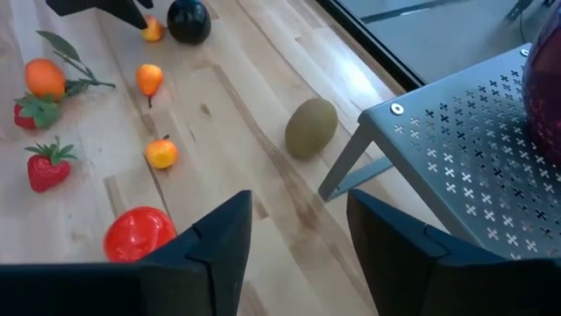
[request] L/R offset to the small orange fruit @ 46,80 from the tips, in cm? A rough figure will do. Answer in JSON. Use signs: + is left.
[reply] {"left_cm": 26}
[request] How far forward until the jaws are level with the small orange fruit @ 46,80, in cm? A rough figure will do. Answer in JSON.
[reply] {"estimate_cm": 21}
